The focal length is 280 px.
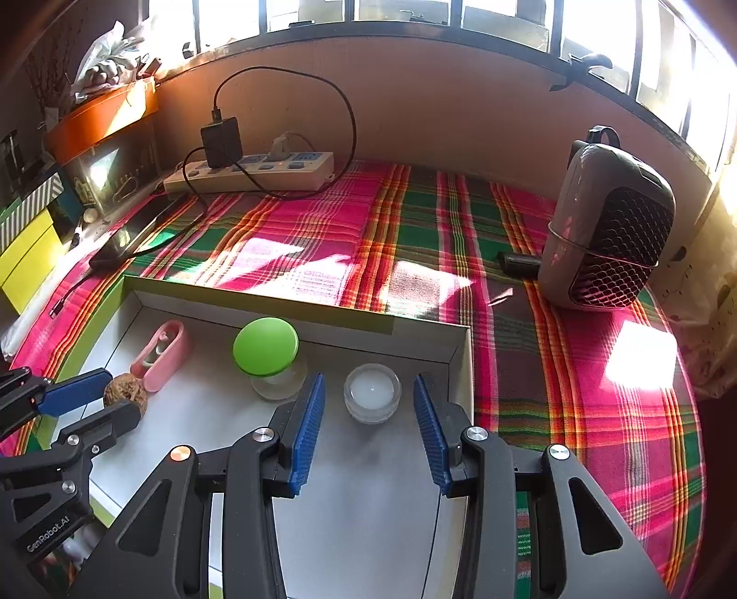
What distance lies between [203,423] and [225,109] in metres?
0.475

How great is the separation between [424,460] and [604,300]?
18.4cm

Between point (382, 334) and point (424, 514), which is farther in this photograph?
point (382, 334)

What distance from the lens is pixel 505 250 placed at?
0.794 feet

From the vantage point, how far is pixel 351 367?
15.6 cm

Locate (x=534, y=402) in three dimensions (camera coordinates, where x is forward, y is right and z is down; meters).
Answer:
(0.142, 0.100, 0.056)

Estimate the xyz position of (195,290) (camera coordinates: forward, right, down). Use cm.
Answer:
(15.0, -10.4, -1.2)

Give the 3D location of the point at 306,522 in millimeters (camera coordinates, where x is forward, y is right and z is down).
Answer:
(101, -28, 98)

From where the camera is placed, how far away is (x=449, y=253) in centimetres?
23.3

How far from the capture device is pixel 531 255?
0.733 feet

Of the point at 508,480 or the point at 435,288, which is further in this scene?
the point at 435,288

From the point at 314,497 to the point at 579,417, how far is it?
6.35 inches

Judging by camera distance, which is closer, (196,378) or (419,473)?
(419,473)

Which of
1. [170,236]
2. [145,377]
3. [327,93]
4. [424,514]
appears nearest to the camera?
[424,514]

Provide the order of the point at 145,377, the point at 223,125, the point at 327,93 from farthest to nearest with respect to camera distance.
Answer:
the point at 327,93 > the point at 223,125 > the point at 145,377

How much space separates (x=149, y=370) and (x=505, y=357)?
8.65 inches

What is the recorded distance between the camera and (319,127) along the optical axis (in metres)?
0.357

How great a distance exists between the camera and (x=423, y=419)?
0.321 feet

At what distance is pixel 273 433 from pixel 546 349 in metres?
0.179

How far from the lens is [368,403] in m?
0.124

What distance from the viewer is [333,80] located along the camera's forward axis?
0.299m

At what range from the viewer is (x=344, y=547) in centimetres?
9.4

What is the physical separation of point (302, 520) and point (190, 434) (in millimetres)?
77
